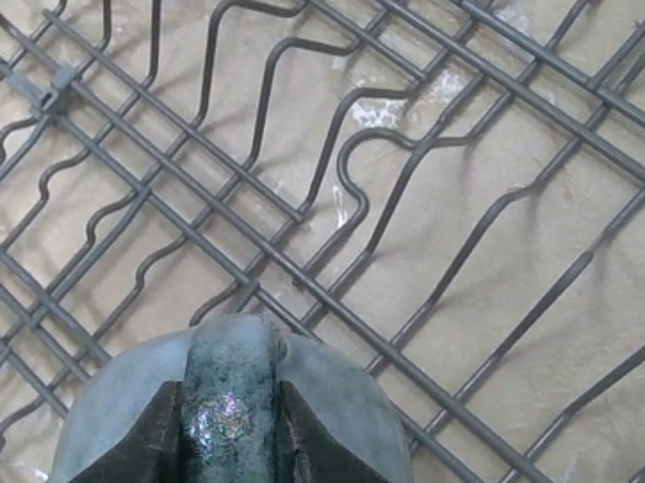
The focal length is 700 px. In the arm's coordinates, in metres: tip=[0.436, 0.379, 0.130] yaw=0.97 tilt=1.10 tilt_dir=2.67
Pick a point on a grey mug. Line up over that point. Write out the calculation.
Grey mug: at (366, 417)
Spot straight below the gripper: (229, 393)
Offset right in the picture ≈ 0.027 m
Offset up in the picture ≈ -0.004 m
Picture right, in the arm's axes = (cos(yaw), sin(yaw)) = (cos(0.97), sin(0.97)) = (0.565, 0.825)
Picture up, in the arm's axes = (-sin(yaw), cos(yaw)) = (-0.825, 0.565)
Move = offset right × picture right + offset up × picture up = 0.027 × (0.565, 0.825) + (-0.004) × (-0.825, 0.565) = (0.019, 0.020) m
Target = tip + move = (0.436, 0.379) + (0.019, 0.020) = (0.455, 0.399) m
Distance to move = √(0.019² + 0.020²) = 0.028 m
Already lined up (within 0.02 m)? 0.028 ≥ 0.02, so no
